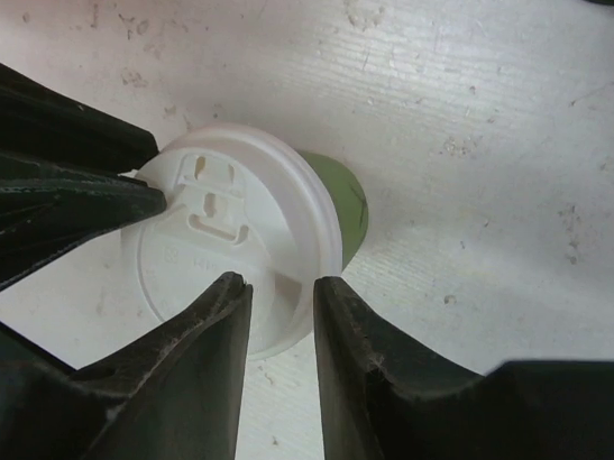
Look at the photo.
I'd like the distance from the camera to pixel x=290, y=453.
319 millimeters
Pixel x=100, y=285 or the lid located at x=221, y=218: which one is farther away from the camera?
Pixel x=100, y=285
